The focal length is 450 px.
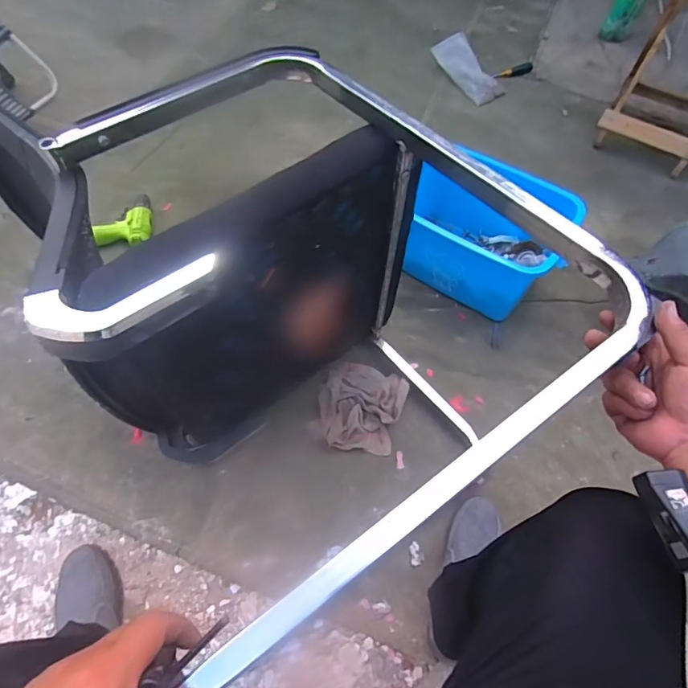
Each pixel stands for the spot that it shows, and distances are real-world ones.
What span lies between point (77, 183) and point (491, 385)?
2.671ft

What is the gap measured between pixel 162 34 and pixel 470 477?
78.37 inches

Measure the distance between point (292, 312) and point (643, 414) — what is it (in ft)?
1.560

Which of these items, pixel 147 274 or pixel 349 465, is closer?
pixel 147 274

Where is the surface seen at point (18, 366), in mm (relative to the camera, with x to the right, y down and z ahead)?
(-679, 48, 945)

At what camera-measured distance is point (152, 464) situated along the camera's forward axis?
86.3 cm

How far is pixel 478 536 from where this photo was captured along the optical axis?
2.500 ft

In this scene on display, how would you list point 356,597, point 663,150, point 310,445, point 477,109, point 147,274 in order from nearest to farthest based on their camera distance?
point 147,274, point 356,597, point 310,445, point 663,150, point 477,109

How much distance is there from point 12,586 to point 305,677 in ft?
1.686

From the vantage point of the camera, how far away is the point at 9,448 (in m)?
0.862

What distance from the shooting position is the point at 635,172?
1.342 metres

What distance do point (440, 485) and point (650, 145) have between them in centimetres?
149.1

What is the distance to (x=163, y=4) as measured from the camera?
5.718ft

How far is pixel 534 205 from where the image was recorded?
1.575 feet

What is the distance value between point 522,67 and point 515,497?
4.931ft

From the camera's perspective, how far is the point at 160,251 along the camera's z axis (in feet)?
1.611

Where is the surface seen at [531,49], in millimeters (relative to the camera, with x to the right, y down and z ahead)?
(709, -1113, 1709)

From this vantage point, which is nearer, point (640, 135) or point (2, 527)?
point (2, 527)

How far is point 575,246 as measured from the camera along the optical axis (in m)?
0.455

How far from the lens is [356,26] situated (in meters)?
1.769

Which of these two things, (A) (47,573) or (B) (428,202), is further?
(B) (428,202)

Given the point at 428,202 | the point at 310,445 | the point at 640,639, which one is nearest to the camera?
the point at 640,639

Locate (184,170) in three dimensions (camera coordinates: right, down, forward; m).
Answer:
(-0.483, -0.524, 1.368)
